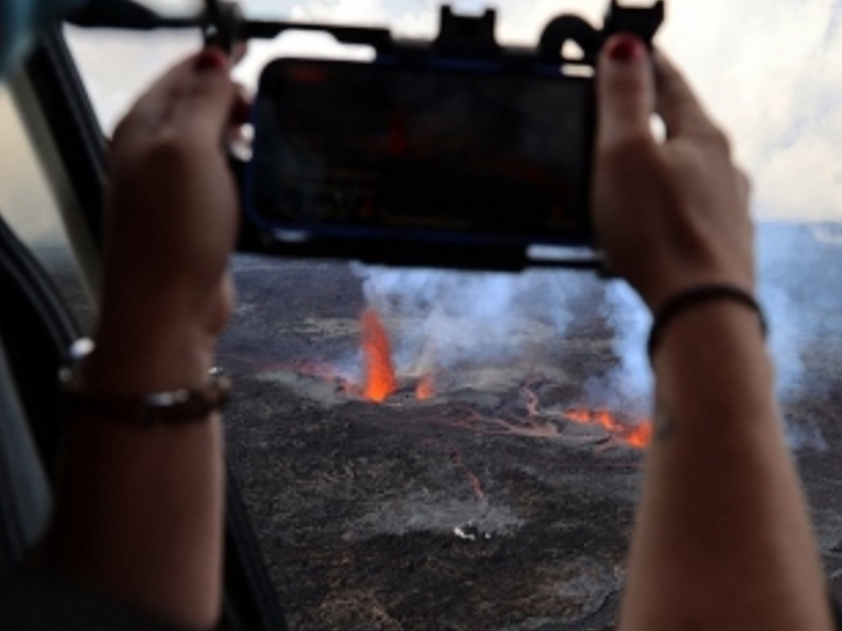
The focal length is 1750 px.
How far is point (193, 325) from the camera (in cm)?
88.1
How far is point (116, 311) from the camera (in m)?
0.865
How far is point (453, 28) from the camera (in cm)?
95.1
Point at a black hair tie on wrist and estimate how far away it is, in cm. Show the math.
Location: (695, 303)
Edges: (651, 325), (752, 294)
Size in the image = √((752 − 651)² + (325 − 294)²) = 106 px
True size ≈ 4.6 cm
Distance = focal length × true size / size in the image = 1750 × 4.6 / 106 = 75.9 cm
